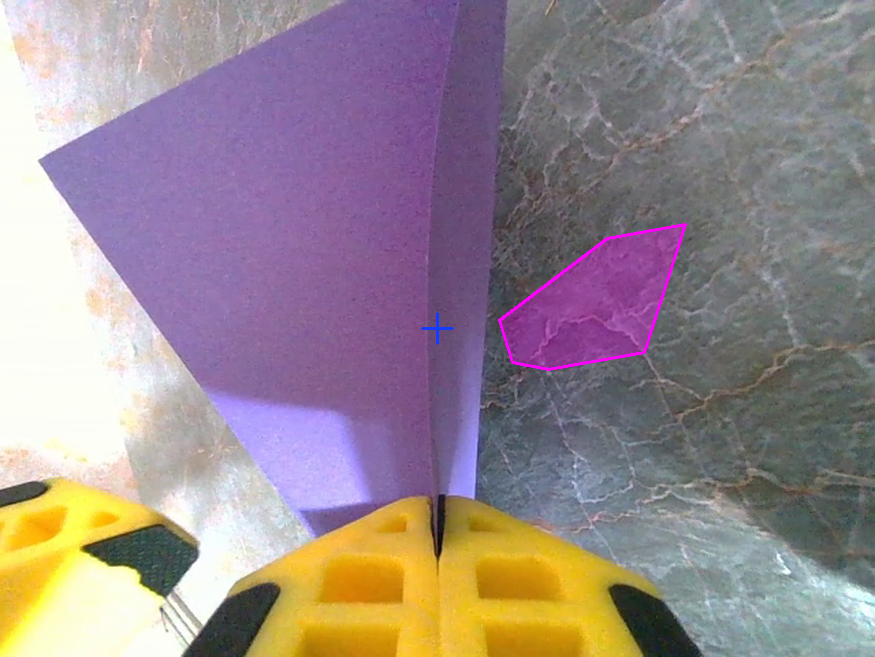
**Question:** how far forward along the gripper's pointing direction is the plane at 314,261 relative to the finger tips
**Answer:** About 0.9 inches

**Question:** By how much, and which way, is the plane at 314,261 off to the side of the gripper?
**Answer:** Left 0.9 inches

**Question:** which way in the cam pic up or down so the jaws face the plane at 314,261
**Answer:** Up

